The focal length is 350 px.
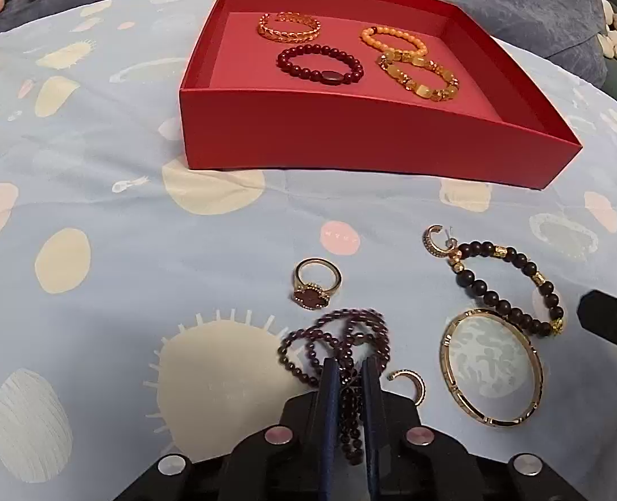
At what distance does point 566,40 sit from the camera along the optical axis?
2.465 feet

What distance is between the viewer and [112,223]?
152 mm

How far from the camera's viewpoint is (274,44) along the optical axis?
0.26m

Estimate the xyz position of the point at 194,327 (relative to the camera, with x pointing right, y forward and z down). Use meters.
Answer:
(-0.047, 0.134, 0.030)

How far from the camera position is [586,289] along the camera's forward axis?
0.17 meters

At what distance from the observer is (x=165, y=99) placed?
206 mm

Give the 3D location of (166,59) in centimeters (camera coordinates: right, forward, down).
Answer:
(-11.7, 23.5, -15.3)

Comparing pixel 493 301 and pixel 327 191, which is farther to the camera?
pixel 327 191

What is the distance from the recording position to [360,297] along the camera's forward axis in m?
0.15

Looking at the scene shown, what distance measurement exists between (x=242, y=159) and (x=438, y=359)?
134 millimetres

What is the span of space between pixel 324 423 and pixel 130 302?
98mm

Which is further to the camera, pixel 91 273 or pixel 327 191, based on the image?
pixel 327 191

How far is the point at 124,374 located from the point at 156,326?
0.02 meters

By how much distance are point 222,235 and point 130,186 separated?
0.06 metres

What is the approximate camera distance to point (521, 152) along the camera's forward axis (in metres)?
0.18

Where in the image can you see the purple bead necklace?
[334,342]

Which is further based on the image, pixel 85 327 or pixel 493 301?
pixel 493 301

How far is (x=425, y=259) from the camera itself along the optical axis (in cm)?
16.6
